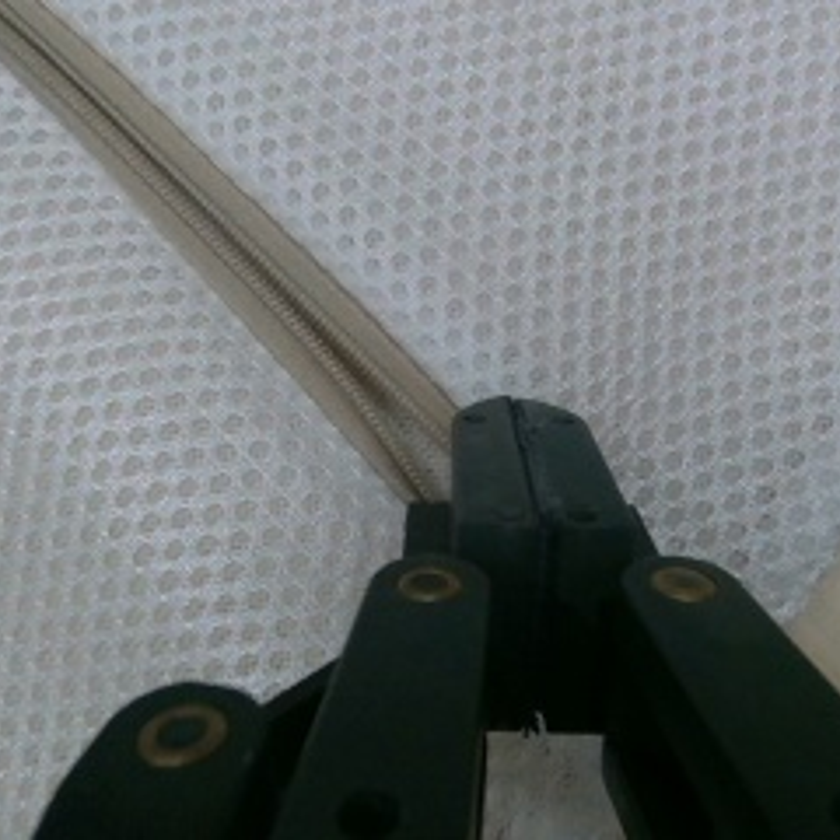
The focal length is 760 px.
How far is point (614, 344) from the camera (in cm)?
10.4
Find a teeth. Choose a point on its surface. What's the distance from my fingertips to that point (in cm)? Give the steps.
Where the fingertips would meet: at (506, 463), depth ≈ 11.2 cm
Teeth: at (285, 316), depth ≈ 10.8 cm
Forward = object depth - fingertip depth = 10.8 - 11.2 = -0.4 cm
Right of the fingertips ≈ -3.2 cm
Down from the fingertips ≈ -2.1 cm
Straight-line distance = sqrt(forward^2 + right^2 + down^2) = sqrt((-0.4)^2 + (-3.2)^2 + (-2.1)^2) = 3.8 cm
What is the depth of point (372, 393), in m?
0.100
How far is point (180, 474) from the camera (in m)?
0.107
